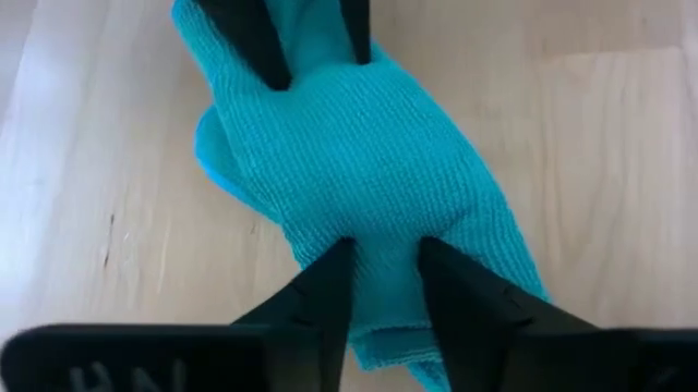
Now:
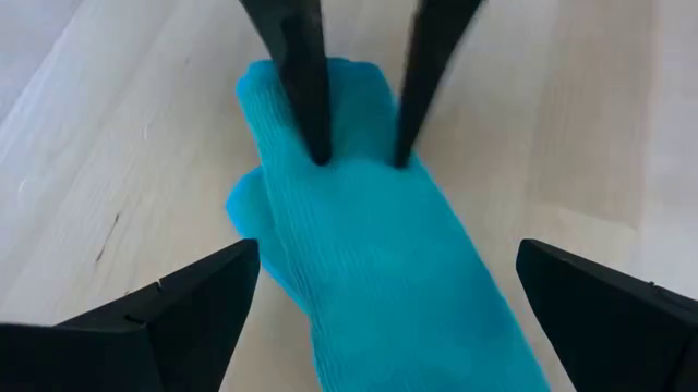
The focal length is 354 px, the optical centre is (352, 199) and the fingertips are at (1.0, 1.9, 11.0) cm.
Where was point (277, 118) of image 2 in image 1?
[214, 36]
